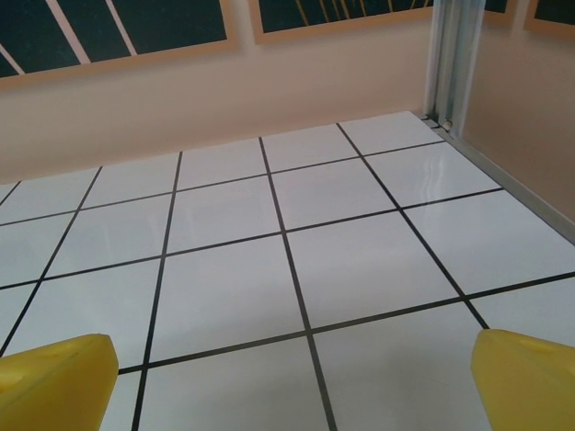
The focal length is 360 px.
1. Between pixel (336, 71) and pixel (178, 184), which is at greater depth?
Pixel (336, 71).
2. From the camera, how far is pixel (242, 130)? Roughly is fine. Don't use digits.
Forty-eight centimetres.
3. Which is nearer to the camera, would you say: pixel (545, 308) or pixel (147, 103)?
Pixel (545, 308).
